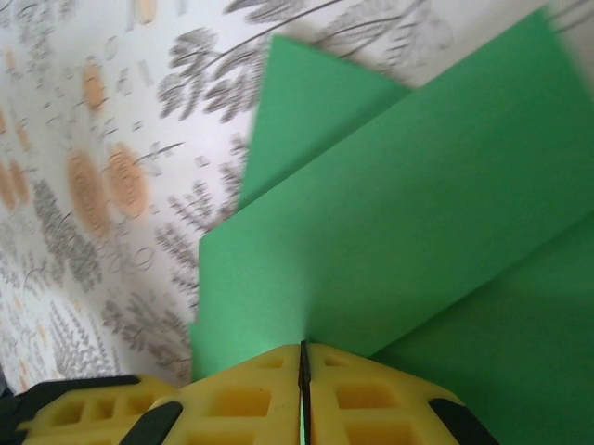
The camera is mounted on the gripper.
Question: Which direction, left or right, aligns the end effector with the green paper near column 473, row 171?
Answer: right

Question: Quick one: in the hand's frame, is the green paper near column 473, row 171 up or down from the tool line, and how far? Measure in cm.
Answer: up by 5.5

